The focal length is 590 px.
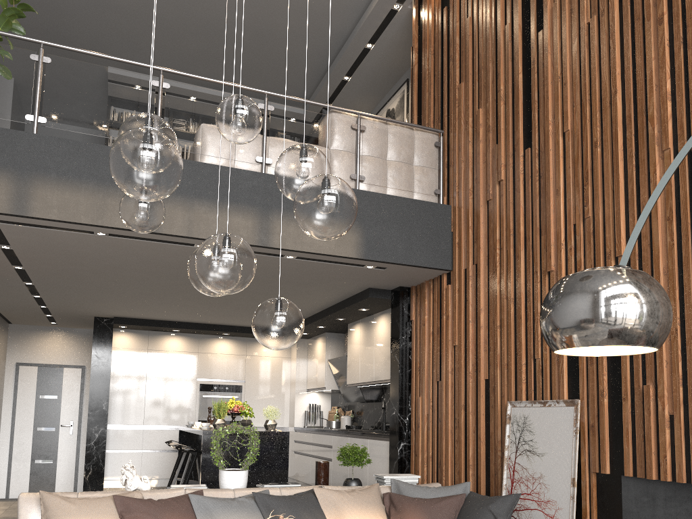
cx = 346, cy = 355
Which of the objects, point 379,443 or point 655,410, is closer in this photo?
point 655,410

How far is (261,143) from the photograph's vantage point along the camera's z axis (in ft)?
16.0

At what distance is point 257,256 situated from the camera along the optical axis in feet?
16.4

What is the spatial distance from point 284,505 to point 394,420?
232cm

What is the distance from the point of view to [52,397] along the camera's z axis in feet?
30.3

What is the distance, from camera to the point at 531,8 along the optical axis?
4.46m

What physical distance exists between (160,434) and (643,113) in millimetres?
7423

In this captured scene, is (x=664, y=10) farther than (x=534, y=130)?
No

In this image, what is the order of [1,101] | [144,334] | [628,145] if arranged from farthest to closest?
[144,334], [1,101], [628,145]

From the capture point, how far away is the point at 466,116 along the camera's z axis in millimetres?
5202

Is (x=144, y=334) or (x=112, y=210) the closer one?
(x=112, y=210)

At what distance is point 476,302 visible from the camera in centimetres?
496

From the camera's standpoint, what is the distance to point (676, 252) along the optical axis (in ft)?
10.5

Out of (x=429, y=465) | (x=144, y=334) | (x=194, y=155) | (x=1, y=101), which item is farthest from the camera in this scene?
(x=144, y=334)

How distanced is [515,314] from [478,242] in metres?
0.79

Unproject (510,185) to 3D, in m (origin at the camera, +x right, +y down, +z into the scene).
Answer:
(1.27, -1.32, 4.57)

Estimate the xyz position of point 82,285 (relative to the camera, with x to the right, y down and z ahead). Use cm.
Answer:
(-279, -74, 627)

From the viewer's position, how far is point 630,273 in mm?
1446

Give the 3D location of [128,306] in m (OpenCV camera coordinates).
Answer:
(-2.73, -0.62, 7.44)

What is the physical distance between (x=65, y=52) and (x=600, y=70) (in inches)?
271

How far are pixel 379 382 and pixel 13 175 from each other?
4.13m

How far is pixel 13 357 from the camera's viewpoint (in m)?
9.10

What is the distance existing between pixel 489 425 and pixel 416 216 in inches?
76.0
